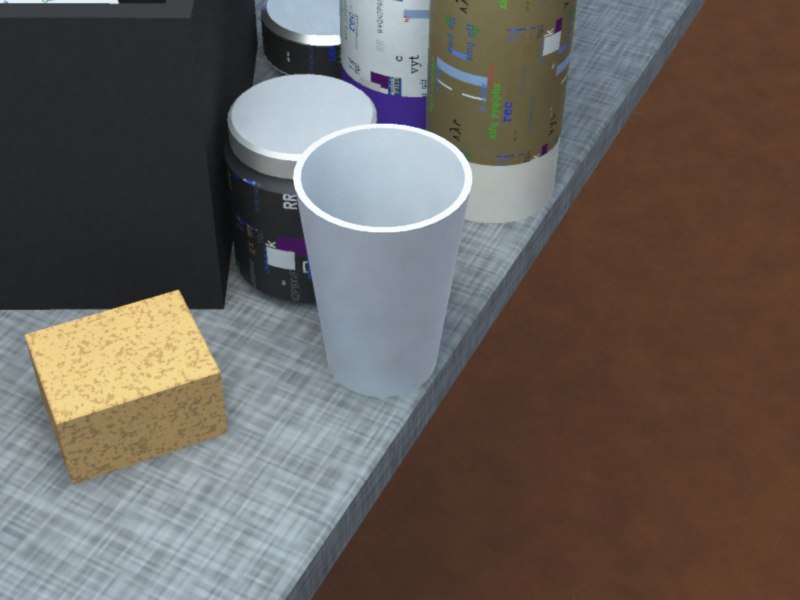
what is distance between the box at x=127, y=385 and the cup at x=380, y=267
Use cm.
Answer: Roughly 12.3 centimetres
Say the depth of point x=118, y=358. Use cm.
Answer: Roughly 55.0 centimetres
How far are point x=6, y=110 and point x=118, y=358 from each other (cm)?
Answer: Roughly 12.2 centimetres
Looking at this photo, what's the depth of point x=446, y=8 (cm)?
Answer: Roughly 61.6 centimetres
